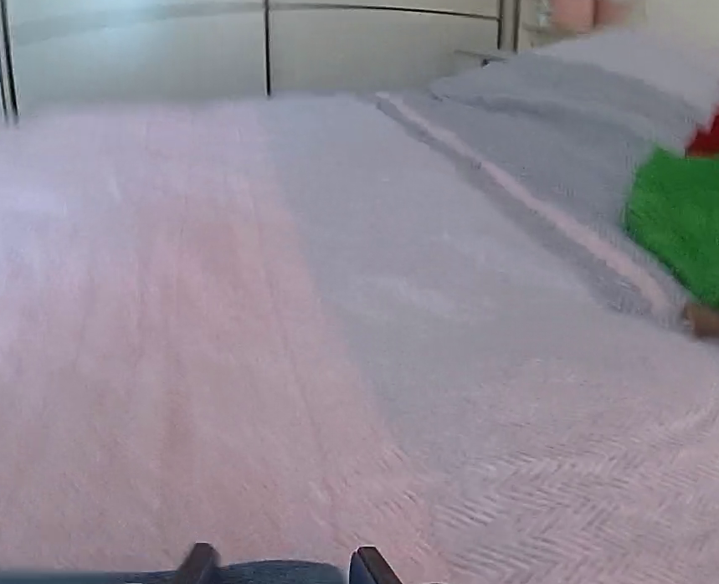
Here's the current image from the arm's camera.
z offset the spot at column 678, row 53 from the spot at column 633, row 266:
34.2 centimetres
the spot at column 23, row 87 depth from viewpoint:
181.7 centimetres
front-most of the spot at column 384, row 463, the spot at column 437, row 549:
The spot at column 437, row 549
